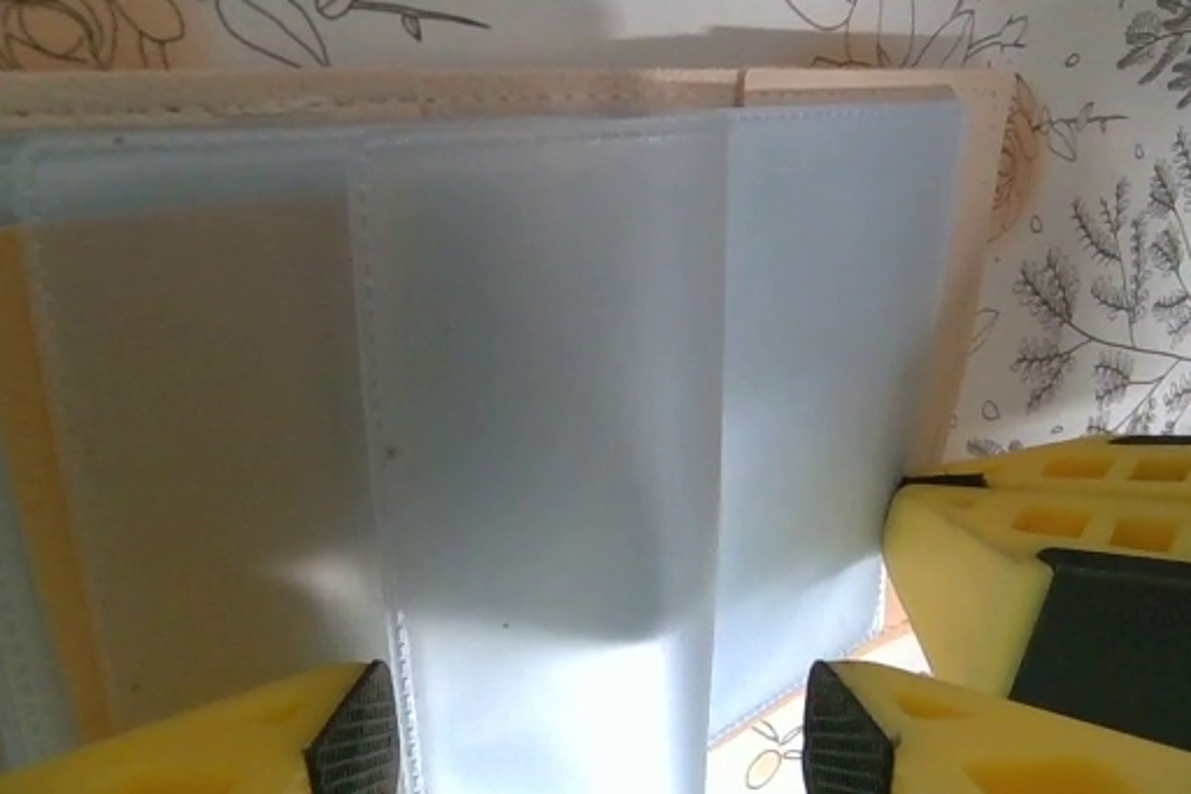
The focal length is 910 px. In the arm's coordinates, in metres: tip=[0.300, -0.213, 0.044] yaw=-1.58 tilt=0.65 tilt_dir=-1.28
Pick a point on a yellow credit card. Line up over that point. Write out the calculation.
Yellow credit card: at (1, 394)
Spot straight below the gripper: (508, 625)
Gap right in the picture ≈ -0.046 m
Gap up in the picture ≈ 0.037 m
Picture right, in the arm's axes = (cos(yaw), sin(yaw)) = (cos(-1.58), sin(-1.58)) = (-0.009, -1.000)
Picture up, in the arm's axes = (-sin(yaw), cos(yaw)) = (1.000, -0.009)
Move = gap right × picture right + gap up × picture up = -0.046 × (-0.009, -1.000) + 0.037 × (1.000, -0.009) = (0.037, 0.046) m
Goal = tip + move = (0.300, -0.213) + (0.037, 0.046) = (0.337, -0.167) m
Distance to move = √(0.037² + 0.046²) = 0.059 m
Lined up before moving (within 0.02 m)? 0.059 ≥ 0.02, so no
